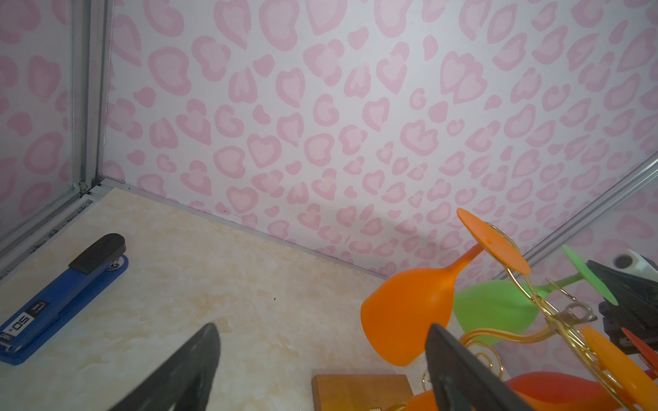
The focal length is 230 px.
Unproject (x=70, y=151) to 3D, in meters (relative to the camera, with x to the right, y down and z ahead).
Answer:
(-0.462, -0.092, 0.422)

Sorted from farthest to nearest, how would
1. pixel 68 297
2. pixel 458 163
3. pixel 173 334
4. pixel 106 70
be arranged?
pixel 458 163 > pixel 106 70 > pixel 173 334 > pixel 68 297

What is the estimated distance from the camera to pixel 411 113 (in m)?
0.495

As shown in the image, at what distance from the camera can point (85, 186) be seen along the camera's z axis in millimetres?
457

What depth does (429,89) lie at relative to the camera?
0.474 metres

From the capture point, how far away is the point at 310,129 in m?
0.488

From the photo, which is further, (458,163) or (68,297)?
(458,163)

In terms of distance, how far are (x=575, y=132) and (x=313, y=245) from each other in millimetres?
705

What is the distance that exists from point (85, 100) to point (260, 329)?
0.475m

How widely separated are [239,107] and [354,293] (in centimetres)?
48.5

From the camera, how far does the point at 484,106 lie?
0.505 m

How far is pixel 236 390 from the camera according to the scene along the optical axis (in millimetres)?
327

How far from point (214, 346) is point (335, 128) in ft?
1.503

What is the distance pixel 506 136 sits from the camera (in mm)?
548

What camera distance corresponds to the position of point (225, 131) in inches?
18.53

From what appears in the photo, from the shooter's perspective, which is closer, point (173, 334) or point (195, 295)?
point (173, 334)

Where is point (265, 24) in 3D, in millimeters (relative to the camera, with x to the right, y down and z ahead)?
(-95, -285, 386)
